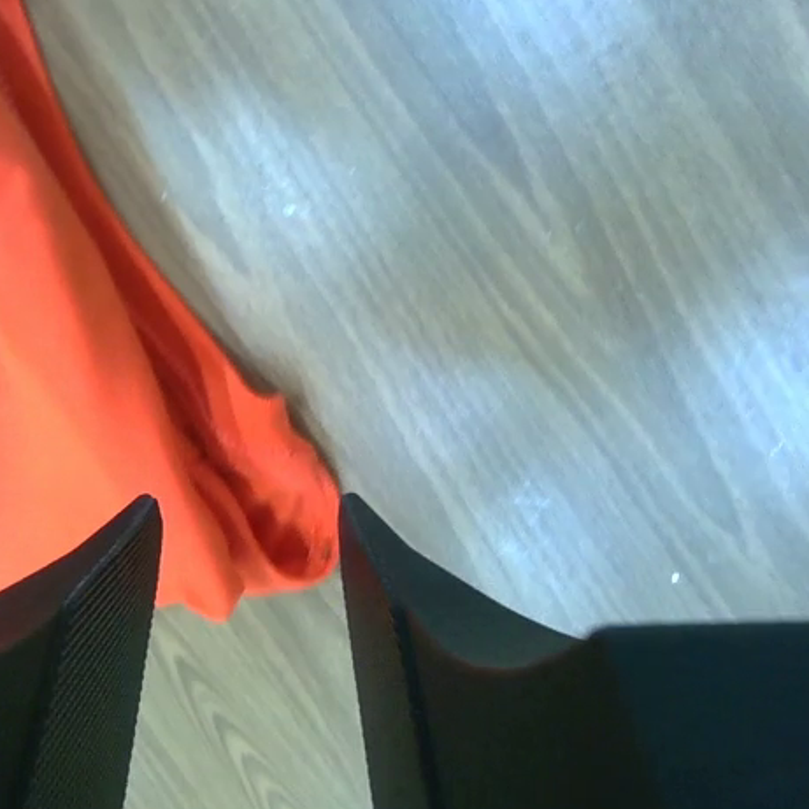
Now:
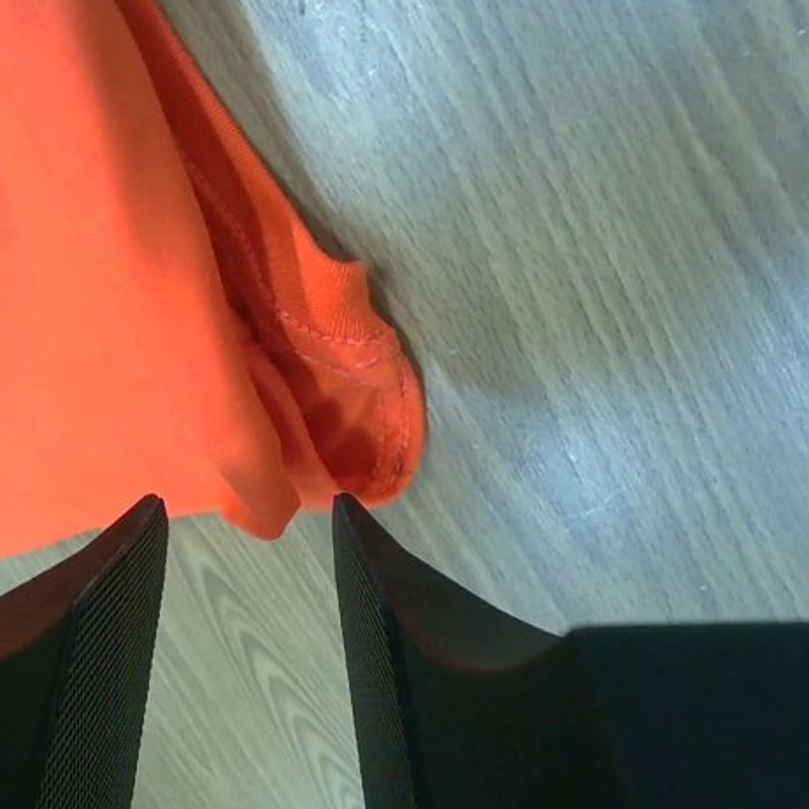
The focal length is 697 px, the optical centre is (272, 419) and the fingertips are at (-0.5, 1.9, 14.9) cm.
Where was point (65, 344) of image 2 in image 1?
[49, 472]
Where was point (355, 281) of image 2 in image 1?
[276, 409]
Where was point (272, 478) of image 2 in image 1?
[223, 569]
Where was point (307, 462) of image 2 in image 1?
[251, 553]
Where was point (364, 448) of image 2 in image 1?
[297, 539]
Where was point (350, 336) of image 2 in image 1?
[276, 451]
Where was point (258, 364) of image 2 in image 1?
[207, 478]
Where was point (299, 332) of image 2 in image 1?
[237, 451]
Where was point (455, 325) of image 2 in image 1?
[357, 438]
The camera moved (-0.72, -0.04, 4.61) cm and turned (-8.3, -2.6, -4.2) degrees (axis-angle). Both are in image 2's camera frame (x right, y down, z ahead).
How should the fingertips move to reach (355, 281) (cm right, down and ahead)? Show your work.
Same point in image 1: (276, 409)
Lens distortion: small
Without the rotation = (276, 409) rotated by (8.3, 2.6, 4.2) degrees = (312, 309)
Parallax in x = 312 − 355 = -43 px
Pixels from centre = 312 − 272 = 40 px
Depth = (focal length × move right − pixels from centre × move ahead) / parallax = (697 × (-0.72) − 40 × 4.61) / (-43) = (-501.84 − 184.4) / (-43) = -686.24 / (-43) = 16.0 cm
Right of the camera = (x − centre x) × depth / focal length = (355 − 272) × 16.0 / 697 = 1.9 cm
Down from the camera = (y − centre y) × depth / focal length = (281 − 419) × 16.0 / 697 = -3.2 cm
Offset = (right, down, depth) − fingertips = (1.9, -3.2, 16.0) − (-0.5, 1.9, 14.9) = (2.4, -5.1, 1.1) cm
Between the fingers? no
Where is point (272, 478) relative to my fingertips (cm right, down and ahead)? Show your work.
Same point in image 1: (223, 569)
Lens distortion: small
Without the rotation = (223, 569) rotated by (8.3, 2.6, 4.2) degrees = (248, 463)
Parallax in x = 248 − 272 = -24 px
Pixels from centre = 248 − 272 = -24 px
Depth = (focal length × move right − pixels from centre × move ahead) / parallax = (697 × (-0.72) − (-24) × 4.61) / (-24) = (-501.84 − (-110.64)) / (-24) = -391.2 / (-24) = 16.3 cm
Right of the camera = (x − centre x) × depth / focal length = (272 − 272) × 16.3 / 697 = 0.0 cm
Down from the camera = (y − centre y) × depth / focal length = (478 − 419) × 16.3 / 697 = 1.4 cm
Offset = (right, down, depth) − fingertips = (0.0, 1.4, 16.3) − (-0.5, 1.9, 14.9) = (0.5, -0.5, 1.4) cm
Between the fingers? maybe
